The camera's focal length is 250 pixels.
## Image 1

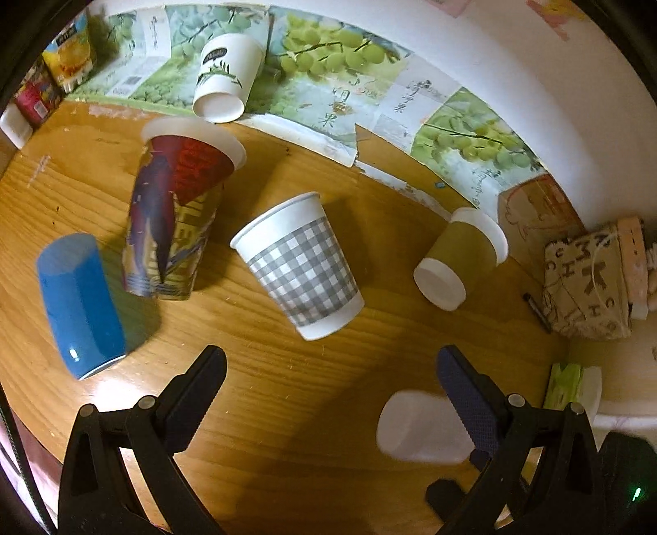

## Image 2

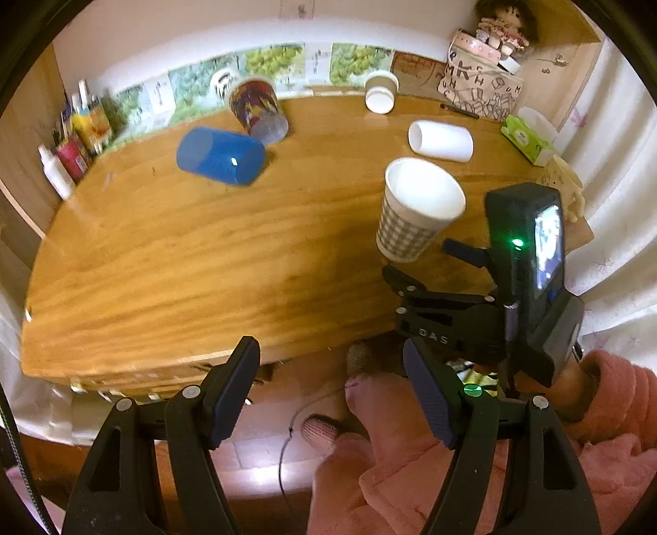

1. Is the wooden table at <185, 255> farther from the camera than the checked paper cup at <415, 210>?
yes
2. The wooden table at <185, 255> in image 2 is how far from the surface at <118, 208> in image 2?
approximately 17.2 centimetres
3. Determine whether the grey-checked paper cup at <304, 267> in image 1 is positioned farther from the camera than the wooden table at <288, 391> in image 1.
no
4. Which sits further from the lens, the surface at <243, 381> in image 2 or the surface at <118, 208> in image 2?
the surface at <118, 208> in image 2
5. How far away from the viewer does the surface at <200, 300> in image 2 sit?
approximately 21.3 centimetres
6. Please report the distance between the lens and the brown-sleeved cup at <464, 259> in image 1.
approximately 19.0 centimetres
